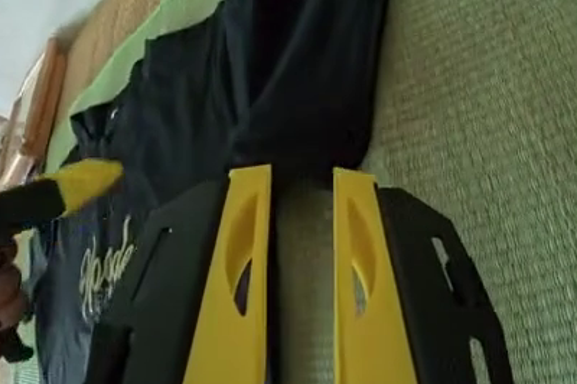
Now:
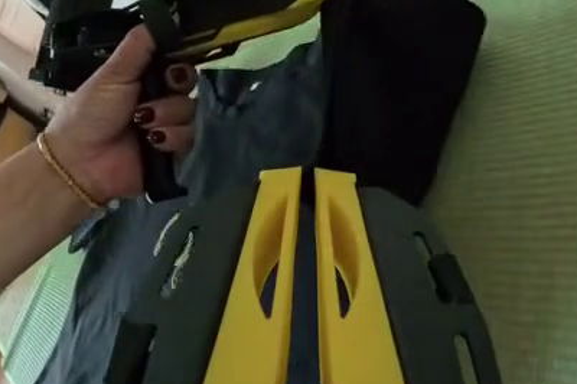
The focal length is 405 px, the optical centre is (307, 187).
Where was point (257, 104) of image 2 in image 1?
[118, 129]
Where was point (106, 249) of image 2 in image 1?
[48, 304]
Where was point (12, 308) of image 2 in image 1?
out of view
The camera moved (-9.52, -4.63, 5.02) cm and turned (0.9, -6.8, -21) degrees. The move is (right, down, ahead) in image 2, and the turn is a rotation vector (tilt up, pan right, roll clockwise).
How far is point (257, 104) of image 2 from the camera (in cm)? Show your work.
Match in image 1: (118, 129)
Lens distortion: too large to triangulate
Depth by eye: about 51.6 cm
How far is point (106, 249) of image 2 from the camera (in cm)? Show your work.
Match in image 1: (48, 304)
Lens distortion: too large to triangulate
Depth by eye: about 59.7 cm
